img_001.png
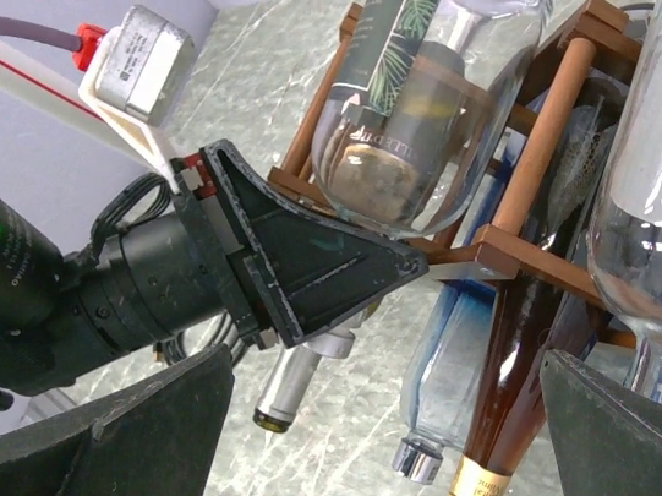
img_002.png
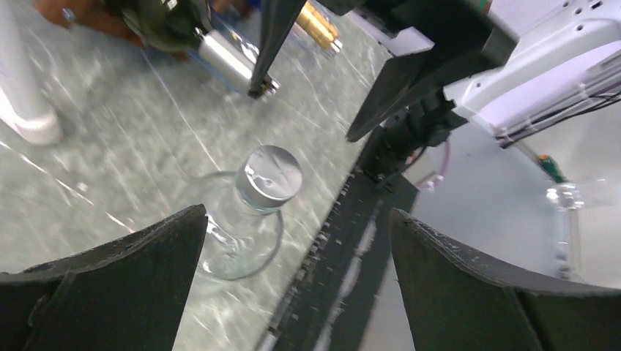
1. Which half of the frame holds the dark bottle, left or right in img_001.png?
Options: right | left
right
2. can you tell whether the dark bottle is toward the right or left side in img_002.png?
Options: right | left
left
